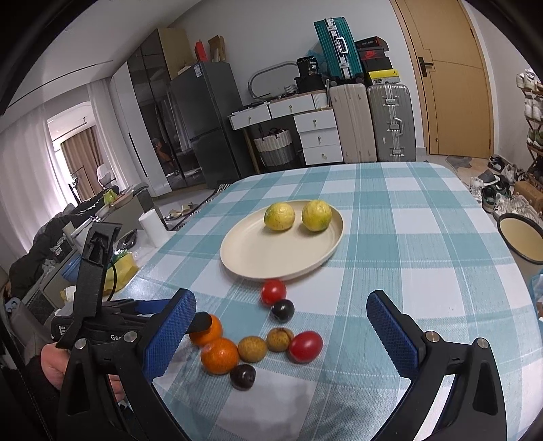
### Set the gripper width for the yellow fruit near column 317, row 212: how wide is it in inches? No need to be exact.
2

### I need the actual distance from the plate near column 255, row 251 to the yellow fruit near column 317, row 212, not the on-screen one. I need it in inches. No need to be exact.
5

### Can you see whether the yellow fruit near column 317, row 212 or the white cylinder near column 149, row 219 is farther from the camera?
white cylinder

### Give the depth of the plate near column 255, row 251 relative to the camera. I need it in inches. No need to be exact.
13

